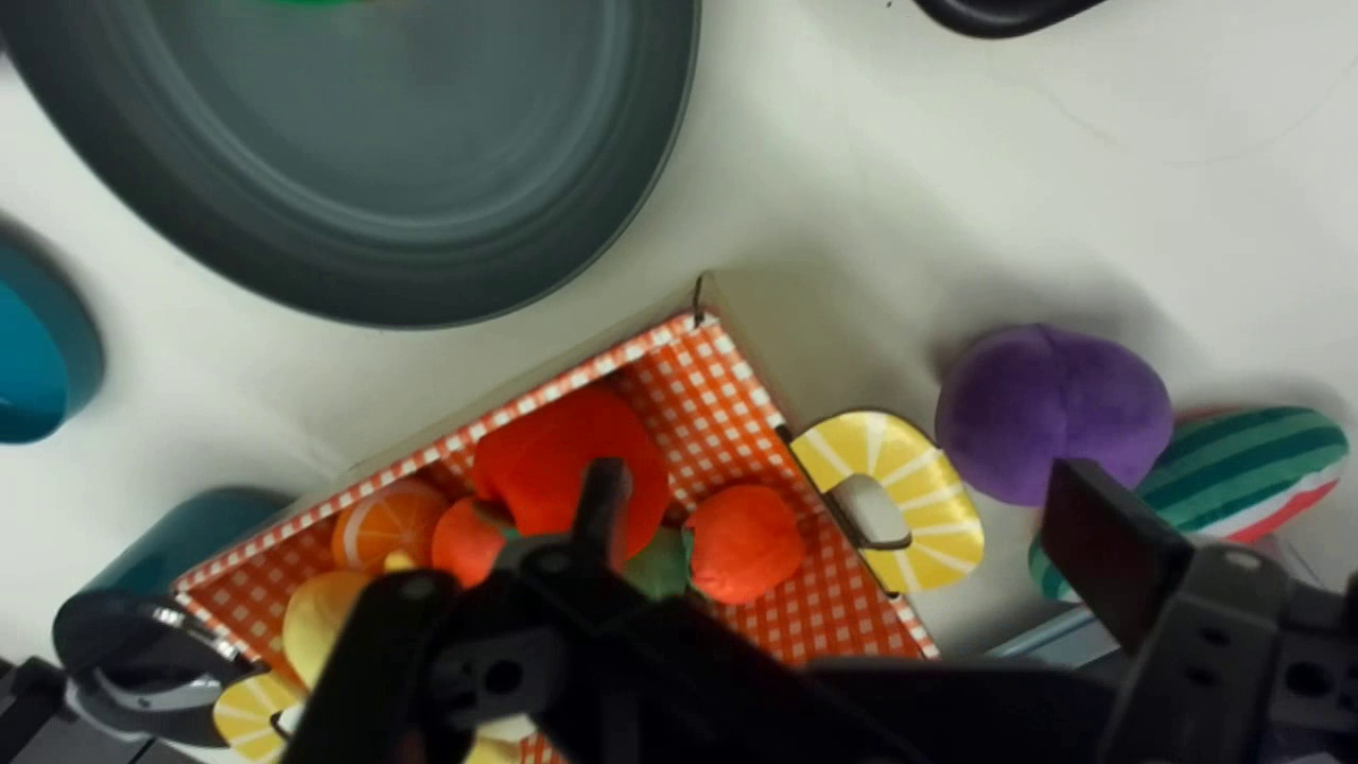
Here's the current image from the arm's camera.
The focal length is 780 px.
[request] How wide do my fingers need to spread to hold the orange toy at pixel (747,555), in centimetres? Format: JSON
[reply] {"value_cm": 5}
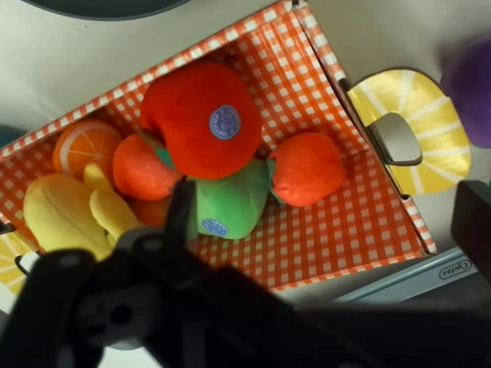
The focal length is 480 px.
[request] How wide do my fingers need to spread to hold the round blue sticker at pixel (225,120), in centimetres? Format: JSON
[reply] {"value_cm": 2}
